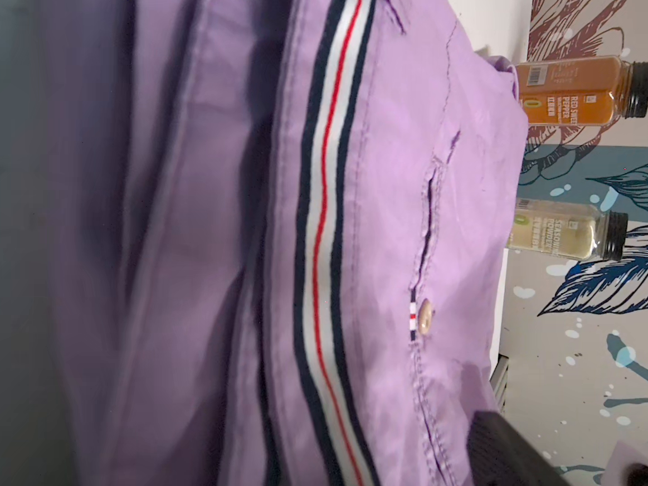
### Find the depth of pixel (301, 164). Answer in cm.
The depth is 7.4 centimetres.

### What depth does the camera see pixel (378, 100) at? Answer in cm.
Roughly 10.3 centimetres from the viewpoint.

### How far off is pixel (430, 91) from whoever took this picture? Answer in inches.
That's 5.5 inches.

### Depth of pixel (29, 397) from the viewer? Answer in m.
Somewhere near 0.074 metres.

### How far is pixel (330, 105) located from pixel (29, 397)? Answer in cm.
About 8.0 centimetres, straight-line.

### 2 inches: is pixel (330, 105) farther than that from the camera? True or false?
true

